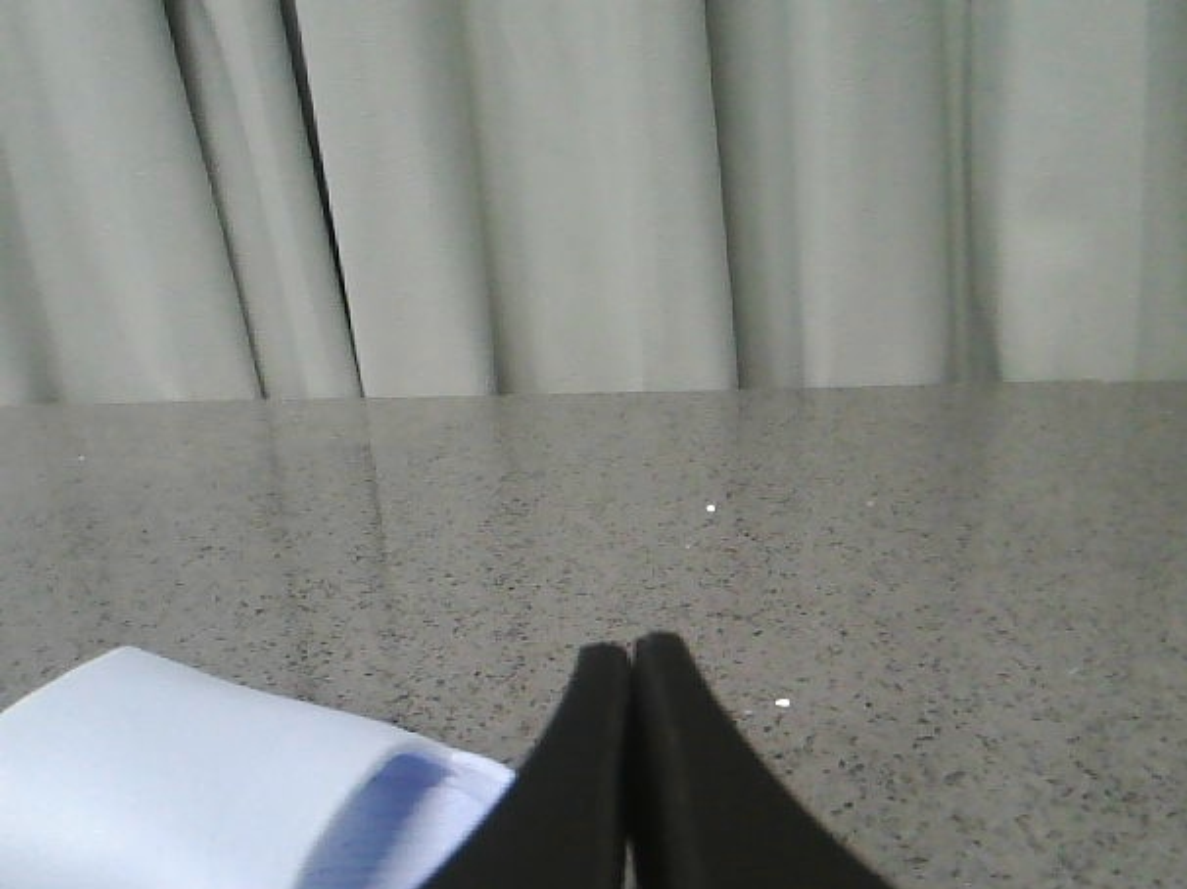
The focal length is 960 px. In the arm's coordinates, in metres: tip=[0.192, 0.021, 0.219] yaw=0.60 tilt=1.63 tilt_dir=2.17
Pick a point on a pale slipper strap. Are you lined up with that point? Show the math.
Pale slipper strap: at (218, 811)
Where the gripper would land if it went straight down: below the picture
Offset right in the picture ≈ -0.091 m
Offset up in the picture ≈ 0.066 m
Picture right, in the arm's axes = (cos(yaw), sin(yaw)) = (cos(0.60), sin(0.60)) = (0.825, 0.565)
Picture up, in the arm's axes = (-sin(yaw), cos(yaw)) = (-0.565, 0.825)
Move = offset right × picture right + offset up × picture up = -0.091 × (0.825, 0.565) + 0.066 × (-0.565, 0.825) = (-0.112, 0.003) m
New position = tip + move = (0.192, 0.021) + (-0.112, 0.003) = (0.080, 0.024) m
Length of the move = √((-0.112)² + 0.003²) = 0.112 m
Lined up (within 0.02 m)? 0.112 ≥ 0.02, so no
